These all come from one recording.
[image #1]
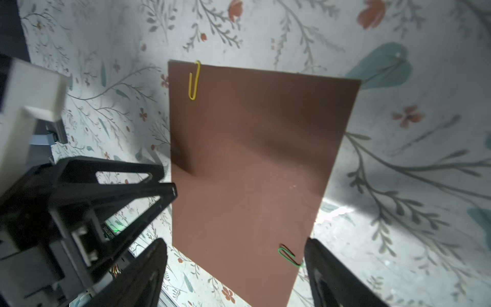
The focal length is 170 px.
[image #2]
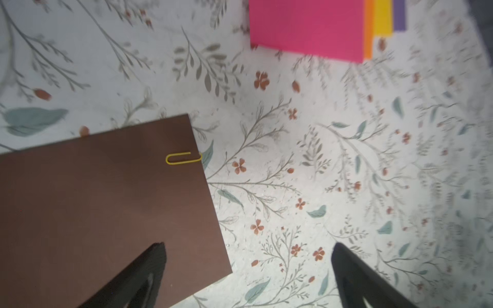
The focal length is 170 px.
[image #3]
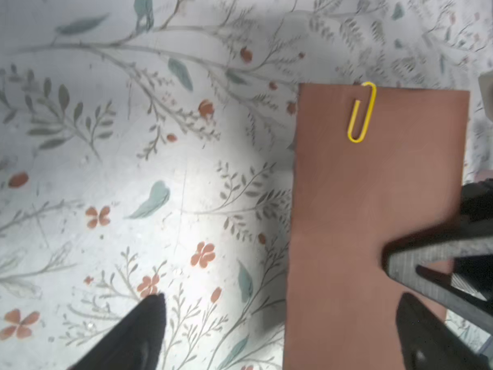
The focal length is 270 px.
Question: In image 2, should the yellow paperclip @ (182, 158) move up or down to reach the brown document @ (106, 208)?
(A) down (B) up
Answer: A

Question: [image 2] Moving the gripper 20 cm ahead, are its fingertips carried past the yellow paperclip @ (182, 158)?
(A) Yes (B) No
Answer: A

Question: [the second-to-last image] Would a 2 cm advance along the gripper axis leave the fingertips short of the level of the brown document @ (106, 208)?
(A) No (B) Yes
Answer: B

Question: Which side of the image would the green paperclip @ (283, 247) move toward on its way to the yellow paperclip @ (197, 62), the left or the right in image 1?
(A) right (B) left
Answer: B

